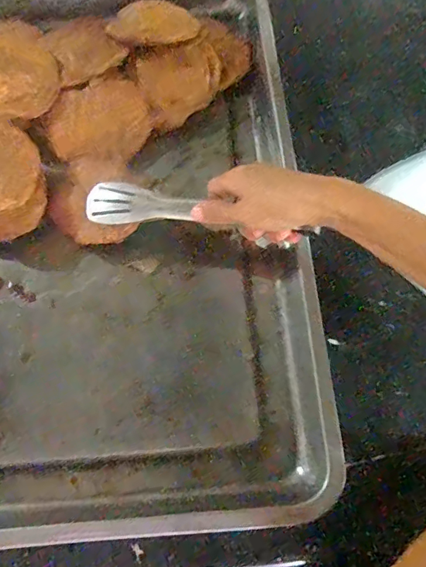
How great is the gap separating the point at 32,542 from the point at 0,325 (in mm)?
198

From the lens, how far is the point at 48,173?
0.464 m

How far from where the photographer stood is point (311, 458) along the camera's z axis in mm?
376

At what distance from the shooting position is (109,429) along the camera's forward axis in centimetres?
41.3

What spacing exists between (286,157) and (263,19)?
7.25 inches

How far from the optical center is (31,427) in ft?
1.371

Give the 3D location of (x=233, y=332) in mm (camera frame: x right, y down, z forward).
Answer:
(19, 47, 440)

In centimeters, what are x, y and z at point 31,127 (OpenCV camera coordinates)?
(-18.7, -16.2, 47.2)

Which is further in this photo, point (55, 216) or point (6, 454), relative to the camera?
point (55, 216)

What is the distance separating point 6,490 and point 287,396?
25.6 centimetres

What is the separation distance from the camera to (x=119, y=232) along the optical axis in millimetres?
450

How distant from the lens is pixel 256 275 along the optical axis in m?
0.450

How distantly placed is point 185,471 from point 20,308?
0.223m

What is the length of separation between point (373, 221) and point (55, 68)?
0.378 metres

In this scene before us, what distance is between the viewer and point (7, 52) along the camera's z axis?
1.583ft

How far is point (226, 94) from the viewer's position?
1.677ft

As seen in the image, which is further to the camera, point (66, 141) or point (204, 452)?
point (66, 141)

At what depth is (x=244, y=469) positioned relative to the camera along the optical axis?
0.390m

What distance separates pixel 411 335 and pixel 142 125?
348mm

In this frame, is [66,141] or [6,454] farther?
[66,141]

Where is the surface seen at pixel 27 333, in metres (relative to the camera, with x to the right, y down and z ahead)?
(-0.182, 0.049, 0.447)
